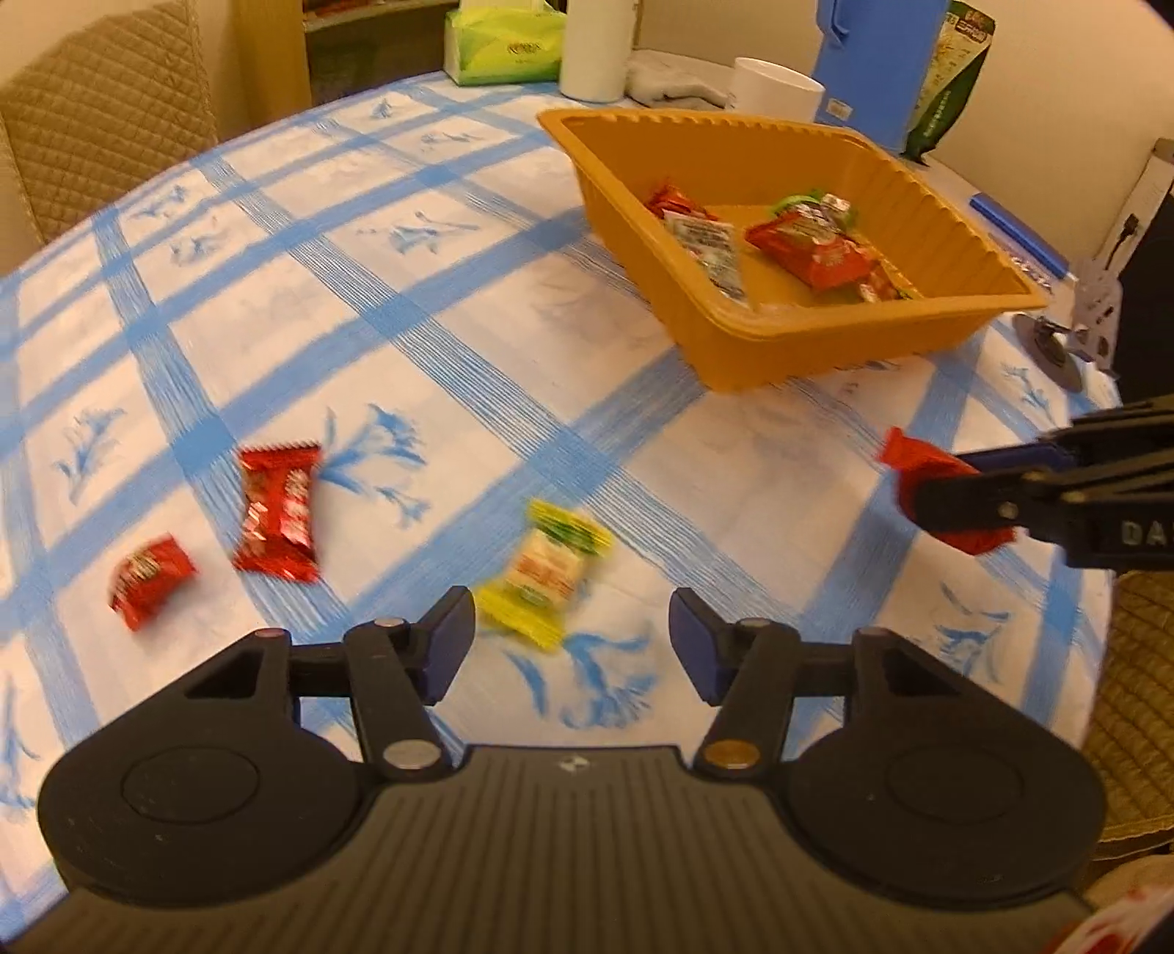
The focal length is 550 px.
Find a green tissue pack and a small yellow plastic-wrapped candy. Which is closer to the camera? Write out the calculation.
Green tissue pack: pixel (499, 41), depth: about 44.3 cm
Small yellow plastic-wrapped candy: pixel (536, 588), depth: about 17.2 cm
Compare the depths: 17.2 < 44.3
Closer: small yellow plastic-wrapped candy
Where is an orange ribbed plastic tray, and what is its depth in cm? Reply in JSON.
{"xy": [735, 164], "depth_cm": 32.9}
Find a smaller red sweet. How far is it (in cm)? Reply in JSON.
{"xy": [152, 571], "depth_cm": 15.1}
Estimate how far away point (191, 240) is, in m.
0.292
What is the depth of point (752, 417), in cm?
23.7
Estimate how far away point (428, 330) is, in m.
0.250
